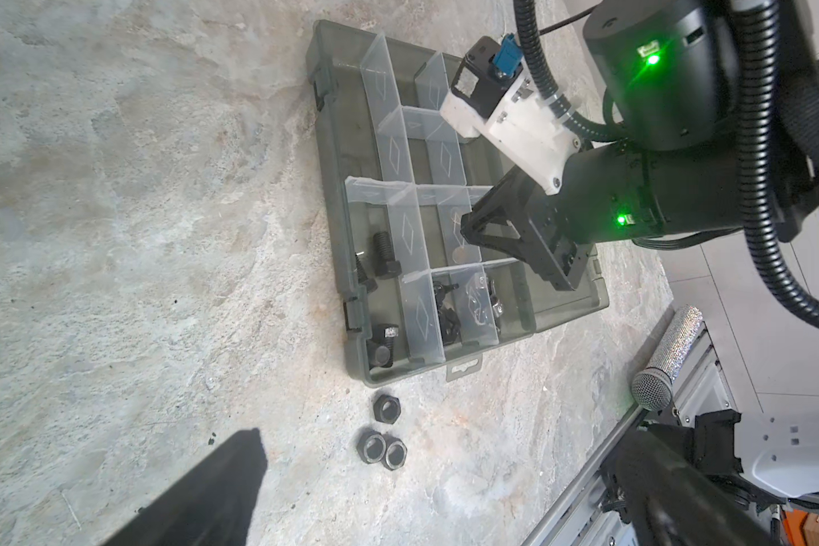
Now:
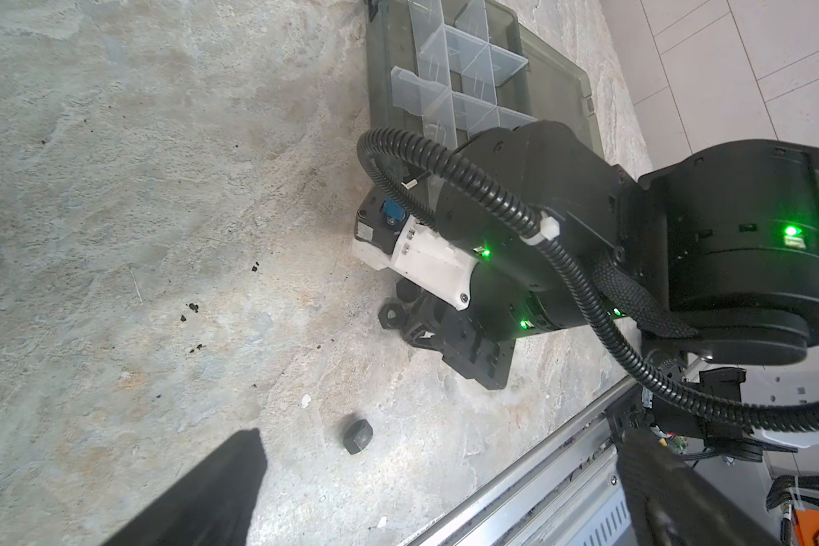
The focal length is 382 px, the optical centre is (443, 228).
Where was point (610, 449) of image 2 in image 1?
[605, 510]
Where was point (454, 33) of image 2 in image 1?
[412, 112]
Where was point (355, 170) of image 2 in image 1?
[316, 288]
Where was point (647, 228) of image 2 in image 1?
moved
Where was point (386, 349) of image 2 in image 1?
[368, 483]
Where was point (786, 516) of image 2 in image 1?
[775, 516]
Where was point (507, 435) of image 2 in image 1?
[502, 531]
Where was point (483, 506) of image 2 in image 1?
out of view
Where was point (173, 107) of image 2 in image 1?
[92, 277]
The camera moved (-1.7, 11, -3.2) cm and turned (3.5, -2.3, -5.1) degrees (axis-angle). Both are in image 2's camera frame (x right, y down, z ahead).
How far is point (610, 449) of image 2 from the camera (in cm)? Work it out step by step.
Same point in image 1: (605, 510)
Lens distortion: small, but non-square pixels can throw off triangulation
Estimated depth ≈ 47.1 cm
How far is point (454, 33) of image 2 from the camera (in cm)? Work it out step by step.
Same point in image 1: (412, 112)
Lens distortion: small, but non-square pixels can throw off triangulation
Estimated depth ≈ 41.1 cm
